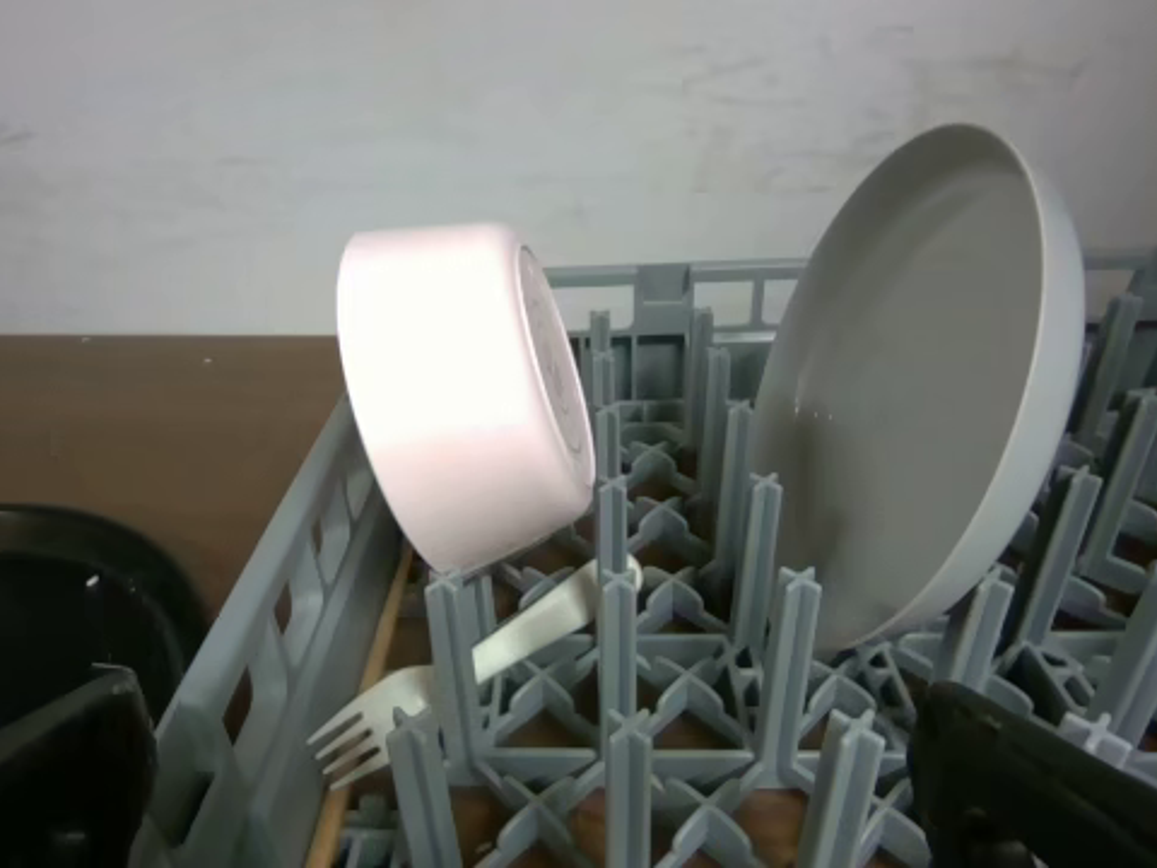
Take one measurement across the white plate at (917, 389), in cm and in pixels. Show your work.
Real span ≈ 16.6 cm
Edge pixels: (819, 649), (1008, 146)
Span in pixels = √((1008 - 819)² + (649 - 146)²) = 537 px
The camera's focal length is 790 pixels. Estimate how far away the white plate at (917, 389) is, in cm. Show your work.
Depth = focal length × real span / span in pixels = 790 × 16.6 / 537 = 24.4 cm
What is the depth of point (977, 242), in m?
0.24
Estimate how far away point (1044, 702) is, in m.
0.28
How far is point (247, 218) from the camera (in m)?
0.63
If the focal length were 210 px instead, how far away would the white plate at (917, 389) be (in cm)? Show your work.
Depth = focal length × real span / span in pixels = 210 × 16.6 / 537 = 6.5 cm
